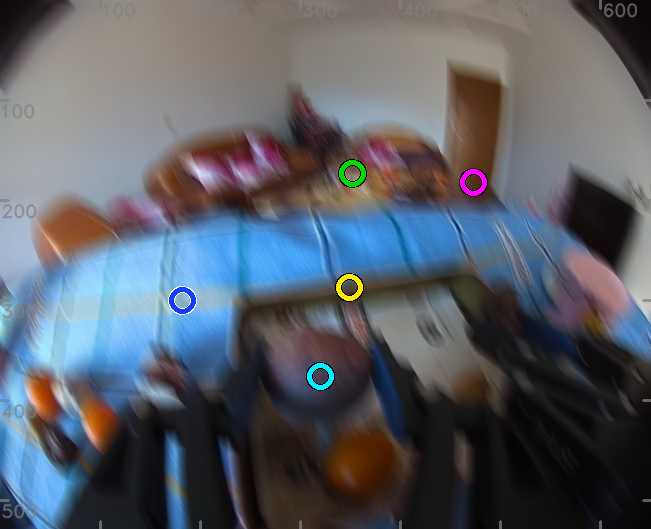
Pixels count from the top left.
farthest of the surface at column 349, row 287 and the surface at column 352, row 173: The surface at column 352, row 173
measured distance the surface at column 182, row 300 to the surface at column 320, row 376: 0.17 metres
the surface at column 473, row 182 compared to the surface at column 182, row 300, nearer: The surface at column 182, row 300
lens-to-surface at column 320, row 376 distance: 0.09 metres
